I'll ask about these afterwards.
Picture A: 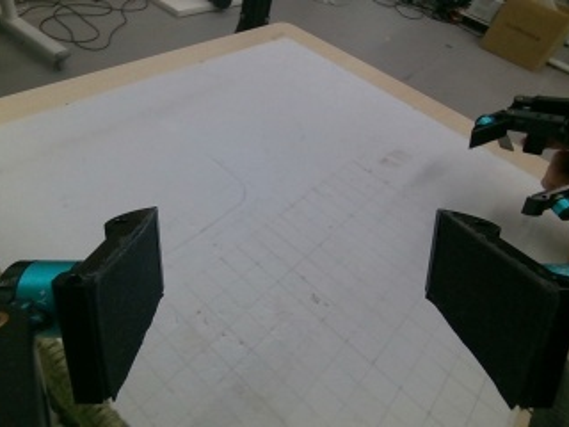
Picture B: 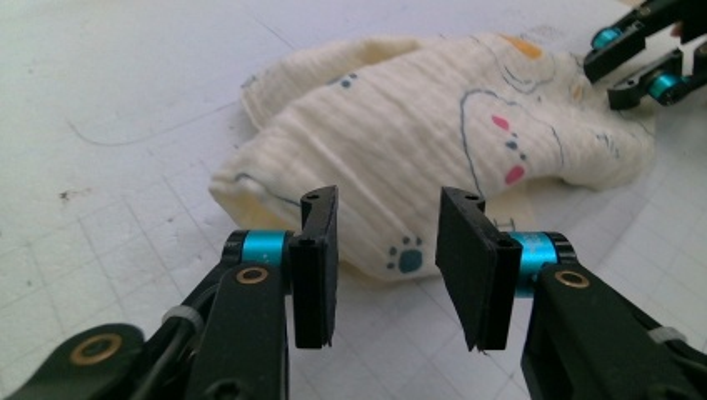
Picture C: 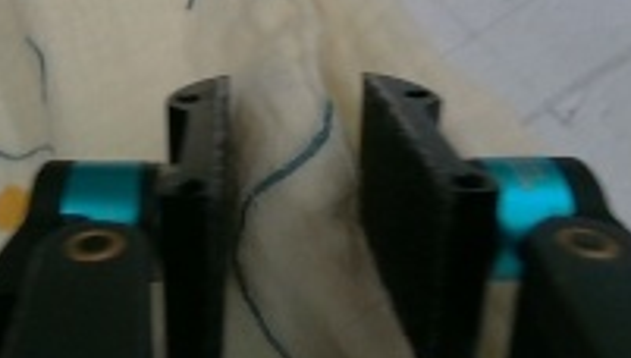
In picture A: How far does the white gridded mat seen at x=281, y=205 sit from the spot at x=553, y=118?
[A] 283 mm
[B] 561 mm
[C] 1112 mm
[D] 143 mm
A
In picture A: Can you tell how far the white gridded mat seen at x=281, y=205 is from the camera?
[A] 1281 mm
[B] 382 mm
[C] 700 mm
B
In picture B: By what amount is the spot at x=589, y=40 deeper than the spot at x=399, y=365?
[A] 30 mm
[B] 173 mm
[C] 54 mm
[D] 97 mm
B
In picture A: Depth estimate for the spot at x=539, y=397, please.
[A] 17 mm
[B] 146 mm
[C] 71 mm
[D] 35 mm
C
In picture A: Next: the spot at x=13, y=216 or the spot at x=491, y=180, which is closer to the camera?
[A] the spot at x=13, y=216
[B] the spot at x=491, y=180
A
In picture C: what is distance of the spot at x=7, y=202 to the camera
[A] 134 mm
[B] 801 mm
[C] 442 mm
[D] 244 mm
A
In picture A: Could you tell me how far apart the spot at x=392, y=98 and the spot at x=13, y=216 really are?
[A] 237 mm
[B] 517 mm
B
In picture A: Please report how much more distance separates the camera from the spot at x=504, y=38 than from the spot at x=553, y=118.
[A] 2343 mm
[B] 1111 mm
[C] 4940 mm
A
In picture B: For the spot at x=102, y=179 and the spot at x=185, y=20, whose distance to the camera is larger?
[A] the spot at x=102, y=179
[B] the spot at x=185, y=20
B
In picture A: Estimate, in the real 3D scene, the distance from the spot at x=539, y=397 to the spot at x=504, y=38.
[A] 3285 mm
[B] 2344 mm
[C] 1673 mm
A
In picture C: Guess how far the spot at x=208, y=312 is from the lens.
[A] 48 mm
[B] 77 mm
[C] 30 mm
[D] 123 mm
B
